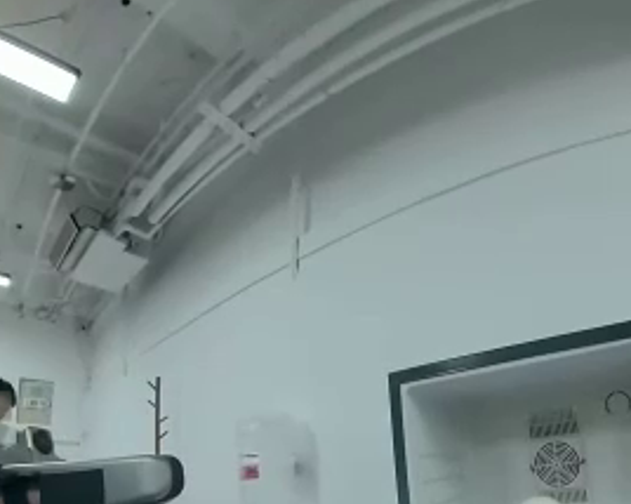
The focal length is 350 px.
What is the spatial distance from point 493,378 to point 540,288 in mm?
771

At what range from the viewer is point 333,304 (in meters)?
1.655

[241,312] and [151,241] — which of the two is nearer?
[241,312]

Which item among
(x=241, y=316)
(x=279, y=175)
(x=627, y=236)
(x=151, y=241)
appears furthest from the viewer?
(x=151, y=241)

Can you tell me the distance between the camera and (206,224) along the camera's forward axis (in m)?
2.961

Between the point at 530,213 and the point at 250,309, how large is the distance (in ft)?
5.072

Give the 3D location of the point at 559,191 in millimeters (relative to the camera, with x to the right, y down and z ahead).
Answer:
(839, -275, 1128)

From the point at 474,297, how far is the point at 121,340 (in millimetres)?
3662

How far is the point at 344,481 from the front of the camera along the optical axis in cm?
122.7

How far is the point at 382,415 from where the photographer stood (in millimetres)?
1236

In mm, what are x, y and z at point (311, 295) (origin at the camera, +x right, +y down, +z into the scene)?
(-20, 206, 1784)

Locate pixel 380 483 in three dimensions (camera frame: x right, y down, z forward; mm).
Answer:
(192, 841, 1119)

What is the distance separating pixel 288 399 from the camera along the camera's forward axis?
1.626 meters

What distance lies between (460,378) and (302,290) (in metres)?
1.427

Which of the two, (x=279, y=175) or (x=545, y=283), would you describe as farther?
(x=279, y=175)

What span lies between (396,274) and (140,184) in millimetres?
1838

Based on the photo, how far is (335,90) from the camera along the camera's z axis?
72.30 inches

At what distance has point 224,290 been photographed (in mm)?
2393

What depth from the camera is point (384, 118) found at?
196.0cm

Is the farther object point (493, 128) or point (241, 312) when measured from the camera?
point (241, 312)

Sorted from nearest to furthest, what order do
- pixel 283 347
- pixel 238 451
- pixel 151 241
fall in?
pixel 238 451
pixel 283 347
pixel 151 241

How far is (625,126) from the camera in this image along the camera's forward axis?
1.048 m

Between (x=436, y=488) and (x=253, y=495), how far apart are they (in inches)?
43.36
